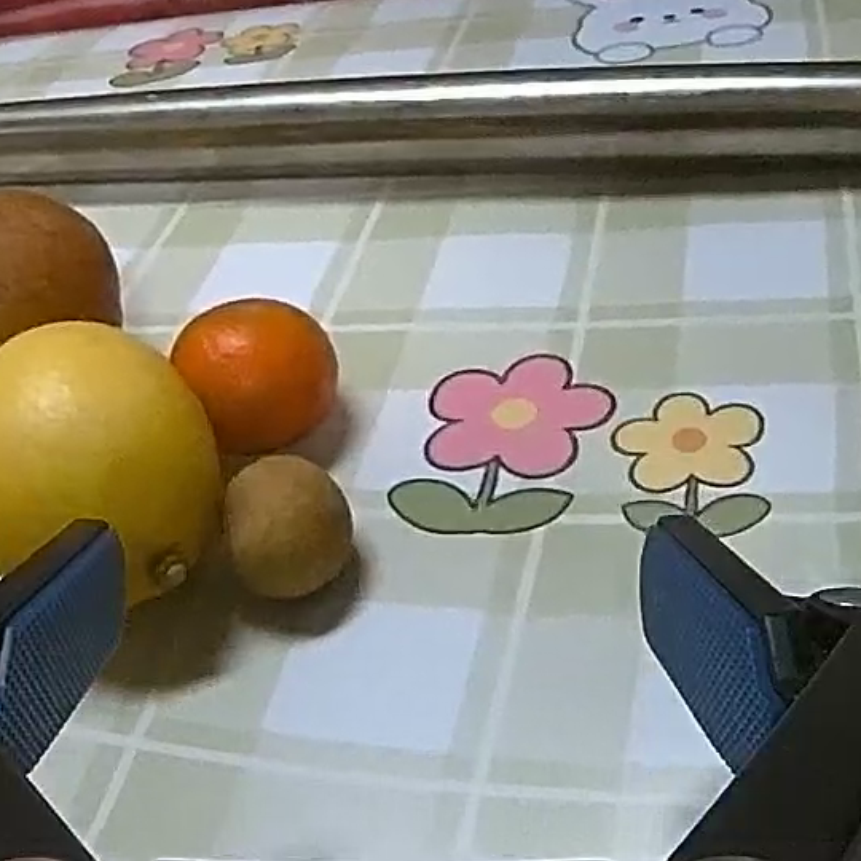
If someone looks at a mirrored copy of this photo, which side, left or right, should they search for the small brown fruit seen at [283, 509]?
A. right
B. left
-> A. right
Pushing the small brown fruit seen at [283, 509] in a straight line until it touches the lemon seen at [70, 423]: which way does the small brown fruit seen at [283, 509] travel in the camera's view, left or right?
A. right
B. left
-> B. left
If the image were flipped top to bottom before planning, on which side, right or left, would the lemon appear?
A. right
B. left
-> B. left
